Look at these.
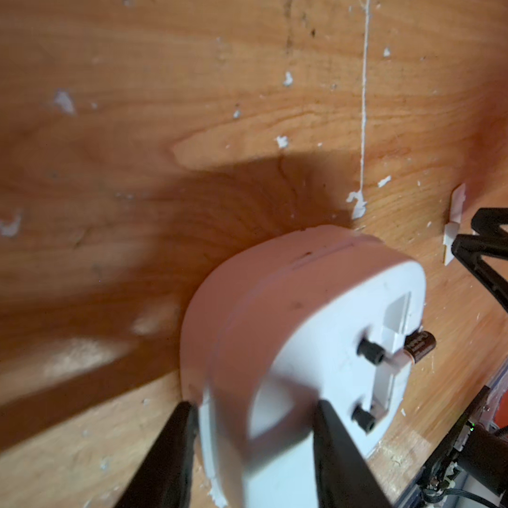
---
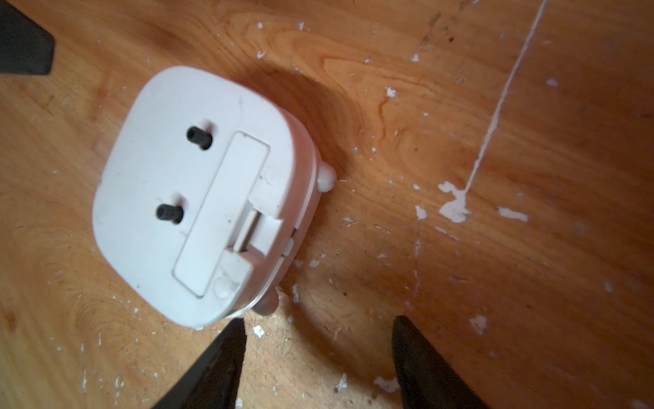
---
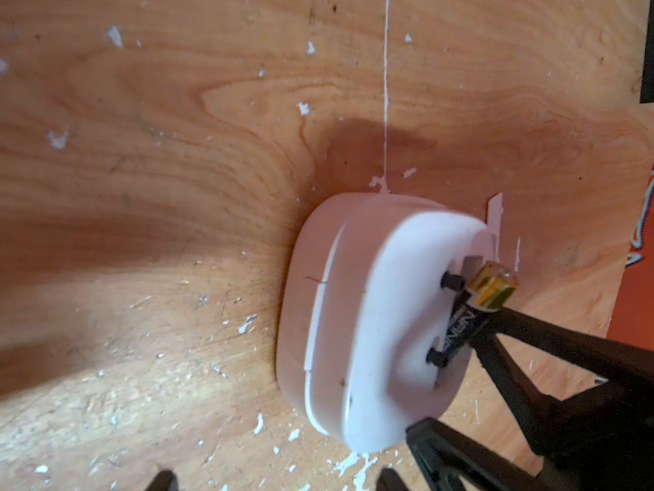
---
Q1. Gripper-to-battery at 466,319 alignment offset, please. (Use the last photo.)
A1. 7.7 centimetres to the right and 0.0 centimetres up

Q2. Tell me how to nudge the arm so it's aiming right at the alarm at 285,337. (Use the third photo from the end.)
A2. 0.8 centimetres to the right and 3.0 centimetres up

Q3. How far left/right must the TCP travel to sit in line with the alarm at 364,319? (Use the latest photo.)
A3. 2.9 centimetres to the right

